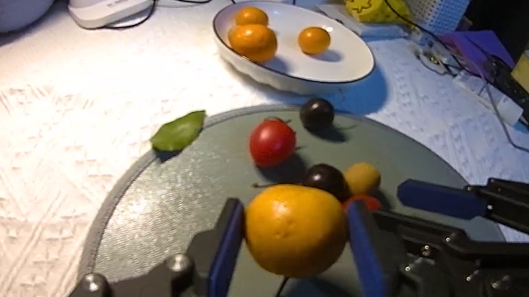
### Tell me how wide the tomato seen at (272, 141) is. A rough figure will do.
Close to 3 cm.

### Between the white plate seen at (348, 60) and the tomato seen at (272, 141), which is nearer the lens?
I'd say the tomato.

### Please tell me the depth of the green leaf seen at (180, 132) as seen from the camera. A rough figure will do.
Depth: 20 cm.

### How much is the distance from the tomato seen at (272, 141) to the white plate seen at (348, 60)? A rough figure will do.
Straight line: 19 cm.

